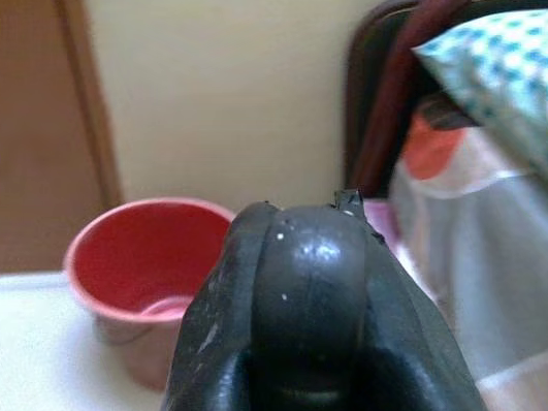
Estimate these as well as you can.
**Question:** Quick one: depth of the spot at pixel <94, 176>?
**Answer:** 819 mm

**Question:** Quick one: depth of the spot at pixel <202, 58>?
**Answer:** 683 mm

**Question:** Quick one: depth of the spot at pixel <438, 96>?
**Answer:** 577 mm

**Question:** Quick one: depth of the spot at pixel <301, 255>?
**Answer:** 60 mm

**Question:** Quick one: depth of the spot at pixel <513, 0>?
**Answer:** 556 mm

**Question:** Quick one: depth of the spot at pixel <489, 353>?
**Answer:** 454 mm

